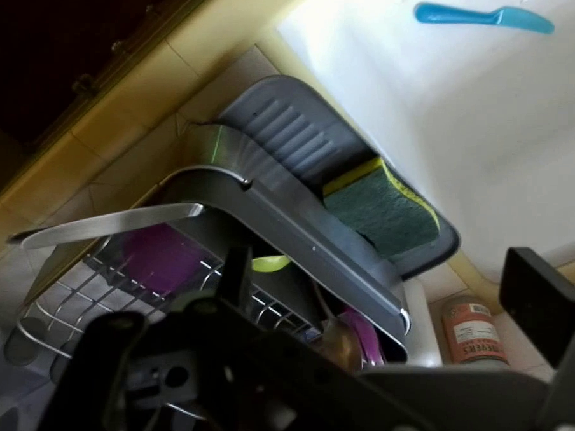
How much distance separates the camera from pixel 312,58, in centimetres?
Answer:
Its depth is about 46.6 centimetres.
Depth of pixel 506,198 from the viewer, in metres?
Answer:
It's roughly 0.706 metres from the lens.
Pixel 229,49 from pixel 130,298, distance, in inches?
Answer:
Roughly 14.4 inches.
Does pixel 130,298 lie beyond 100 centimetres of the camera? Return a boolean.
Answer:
False
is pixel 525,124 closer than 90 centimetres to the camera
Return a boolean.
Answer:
True
